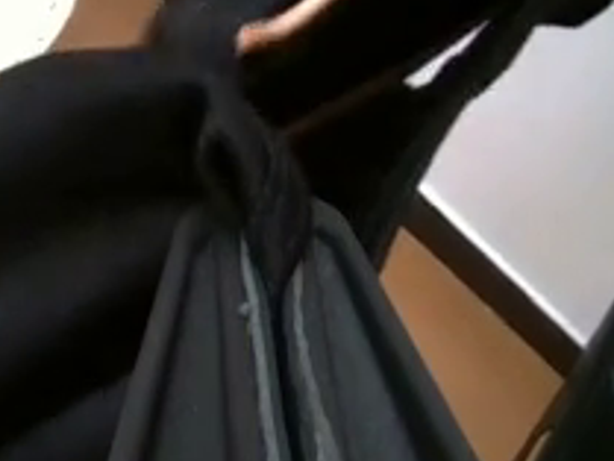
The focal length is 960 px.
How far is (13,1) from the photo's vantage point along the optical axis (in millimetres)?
1266

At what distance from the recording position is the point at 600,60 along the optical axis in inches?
56.54

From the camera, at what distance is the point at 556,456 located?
0.576m

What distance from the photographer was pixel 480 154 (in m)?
1.638

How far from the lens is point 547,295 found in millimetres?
1778

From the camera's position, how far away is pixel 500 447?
5.603 feet

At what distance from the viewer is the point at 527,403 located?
5.874 ft

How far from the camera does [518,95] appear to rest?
1536mm

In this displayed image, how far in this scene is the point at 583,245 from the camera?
5.466 ft
